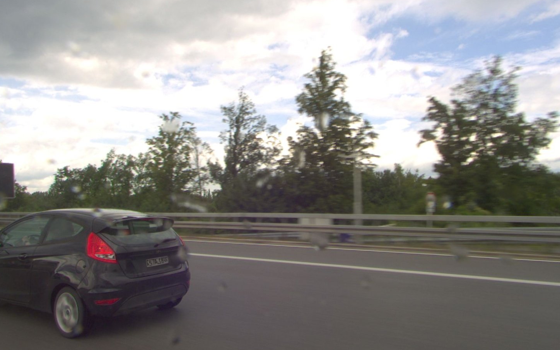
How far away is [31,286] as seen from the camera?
4.47 m

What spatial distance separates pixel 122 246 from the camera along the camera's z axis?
3.92 metres

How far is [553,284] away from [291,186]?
23690 mm

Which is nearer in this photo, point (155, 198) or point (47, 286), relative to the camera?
point (47, 286)

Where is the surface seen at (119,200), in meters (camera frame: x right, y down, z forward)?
(-17.69, 2.72, 40.86)

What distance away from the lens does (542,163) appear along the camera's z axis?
2833 cm

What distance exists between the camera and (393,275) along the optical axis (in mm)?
8270

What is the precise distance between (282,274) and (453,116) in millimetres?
24718

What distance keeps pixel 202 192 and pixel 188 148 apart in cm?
757

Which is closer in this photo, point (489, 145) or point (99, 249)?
point (99, 249)

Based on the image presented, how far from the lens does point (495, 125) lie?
28.3m

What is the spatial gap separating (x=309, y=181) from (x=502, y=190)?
45.9 ft

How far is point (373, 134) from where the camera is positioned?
106 feet

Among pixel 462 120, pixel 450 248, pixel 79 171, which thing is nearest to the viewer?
pixel 450 248

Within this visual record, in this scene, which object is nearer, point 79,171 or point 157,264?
point 157,264

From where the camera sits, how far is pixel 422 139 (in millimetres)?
28459

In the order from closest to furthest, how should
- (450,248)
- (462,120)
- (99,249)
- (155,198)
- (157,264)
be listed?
(157,264) < (99,249) < (450,248) < (462,120) < (155,198)

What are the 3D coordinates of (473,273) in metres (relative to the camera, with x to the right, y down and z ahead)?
(4.30, 2.10, 8.50)

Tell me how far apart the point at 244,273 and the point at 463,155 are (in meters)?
23.1

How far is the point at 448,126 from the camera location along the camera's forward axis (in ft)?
87.9

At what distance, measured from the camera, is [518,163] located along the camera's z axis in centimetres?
3266

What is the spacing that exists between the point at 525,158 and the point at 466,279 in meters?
25.4

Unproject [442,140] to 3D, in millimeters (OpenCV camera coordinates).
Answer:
(11486, -2307, 27703)
